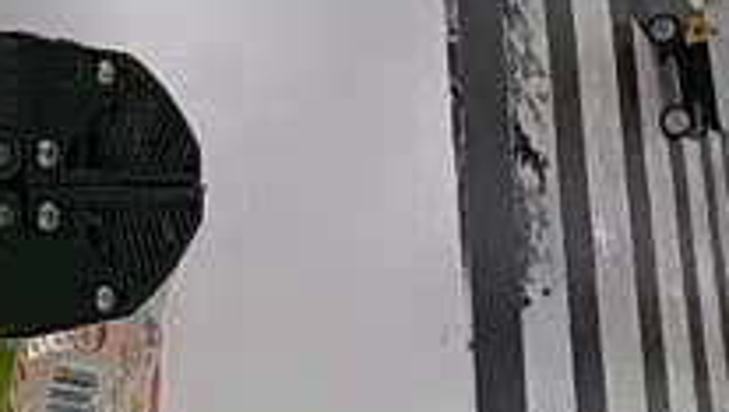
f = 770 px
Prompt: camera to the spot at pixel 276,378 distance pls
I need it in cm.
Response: approximately 38.5 cm

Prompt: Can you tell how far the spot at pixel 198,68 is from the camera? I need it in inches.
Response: approximately 14.7 in

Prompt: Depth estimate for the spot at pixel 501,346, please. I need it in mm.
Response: approximately 2258 mm

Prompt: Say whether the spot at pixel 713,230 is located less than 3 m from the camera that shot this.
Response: no

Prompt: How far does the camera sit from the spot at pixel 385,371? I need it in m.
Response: approximately 0.458 m

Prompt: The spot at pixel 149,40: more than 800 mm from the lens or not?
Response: no

